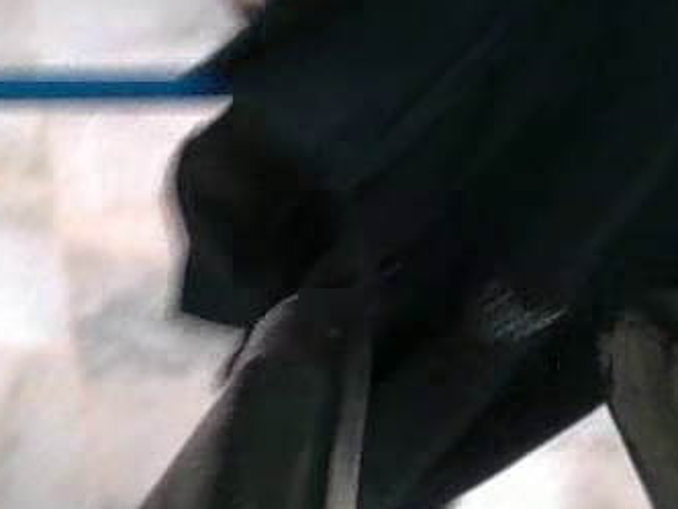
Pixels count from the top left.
<question>Point x=84, y=234 closer than 400mm to the lens?
A: Yes B: No</question>
<answer>B: No</answer>
<question>Please tell me the depth of point x=654, y=399 as seen from the camera.
A: 134mm B: 86mm C: 55mm</question>
<answer>B: 86mm</answer>
<question>Quick one: depth of point x=45, y=270?
A: 1834mm B: 857mm C: 3924mm</question>
<answer>B: 857mm</answer>
